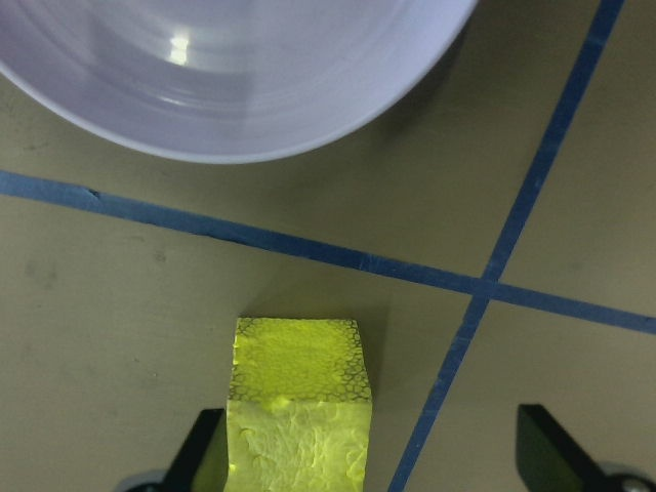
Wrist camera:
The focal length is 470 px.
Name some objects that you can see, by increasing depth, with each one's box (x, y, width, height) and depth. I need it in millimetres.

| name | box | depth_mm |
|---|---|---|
| white bowl | [0, 0, 476, 163] | 186 |
| yellow block | [224, 318, 148, 174] | 187 |

